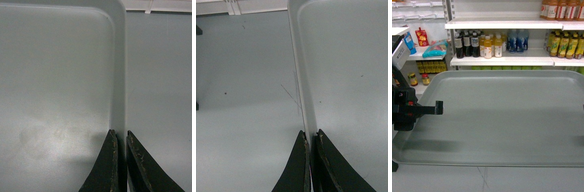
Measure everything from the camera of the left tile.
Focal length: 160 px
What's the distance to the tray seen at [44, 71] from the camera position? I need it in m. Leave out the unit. 0.124
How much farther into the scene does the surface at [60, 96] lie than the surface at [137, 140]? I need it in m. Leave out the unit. 0.034
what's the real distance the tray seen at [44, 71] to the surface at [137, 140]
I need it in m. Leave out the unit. 0.084
